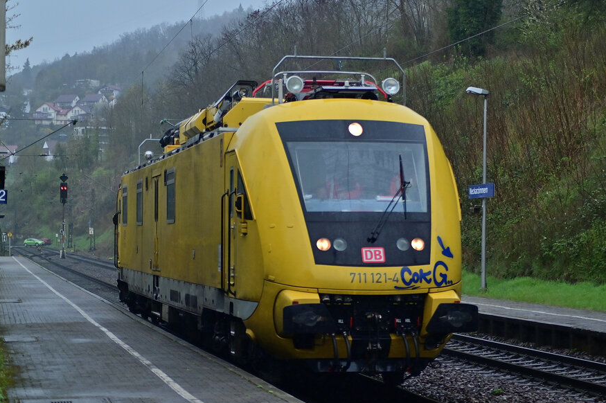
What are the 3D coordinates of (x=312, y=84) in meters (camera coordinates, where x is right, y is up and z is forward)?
(0.13, 1.60, 13.22)

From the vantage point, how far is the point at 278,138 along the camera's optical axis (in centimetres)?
1111

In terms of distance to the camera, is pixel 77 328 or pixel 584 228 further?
pixel 584 228

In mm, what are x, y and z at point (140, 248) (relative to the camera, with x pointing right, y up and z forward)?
(-3360, -984, 20093)

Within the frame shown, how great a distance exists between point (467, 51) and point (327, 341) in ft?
132

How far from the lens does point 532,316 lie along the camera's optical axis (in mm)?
21242

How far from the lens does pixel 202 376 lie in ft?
39.4

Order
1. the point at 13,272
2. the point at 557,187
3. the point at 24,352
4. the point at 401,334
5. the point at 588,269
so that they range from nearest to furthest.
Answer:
the point at 401,334 < the point at 24,352 < the point at 588,269 < the point at 557,187 < the point at 13,272

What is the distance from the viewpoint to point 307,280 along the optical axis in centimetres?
1031

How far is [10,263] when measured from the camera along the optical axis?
6198cm

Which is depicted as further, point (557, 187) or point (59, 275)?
point (59, 275)

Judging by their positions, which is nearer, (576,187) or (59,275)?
(576,187)

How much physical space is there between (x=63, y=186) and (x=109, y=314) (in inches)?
1385

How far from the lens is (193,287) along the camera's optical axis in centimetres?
1447

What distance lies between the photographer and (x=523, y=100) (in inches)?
1495

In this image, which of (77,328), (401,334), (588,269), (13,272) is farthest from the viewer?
(13,272)

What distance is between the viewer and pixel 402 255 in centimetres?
1072

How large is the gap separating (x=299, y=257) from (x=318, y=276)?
0.30 m

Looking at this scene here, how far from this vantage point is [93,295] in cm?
3116

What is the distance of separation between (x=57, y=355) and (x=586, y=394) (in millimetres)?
7550

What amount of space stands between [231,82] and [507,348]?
144ft

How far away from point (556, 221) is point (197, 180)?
722 inches

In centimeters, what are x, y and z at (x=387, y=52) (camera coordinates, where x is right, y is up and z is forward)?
(502, 887, 5775)
